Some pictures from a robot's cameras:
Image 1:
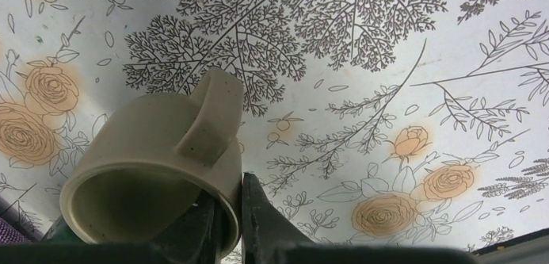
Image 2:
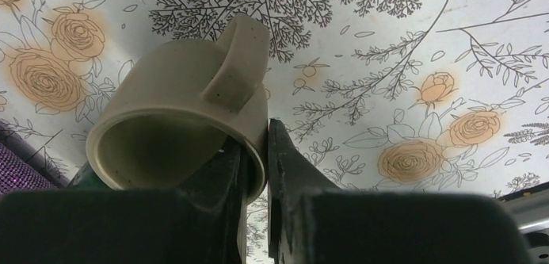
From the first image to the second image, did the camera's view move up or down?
down
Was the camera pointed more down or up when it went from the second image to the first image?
up
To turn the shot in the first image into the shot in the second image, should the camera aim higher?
no
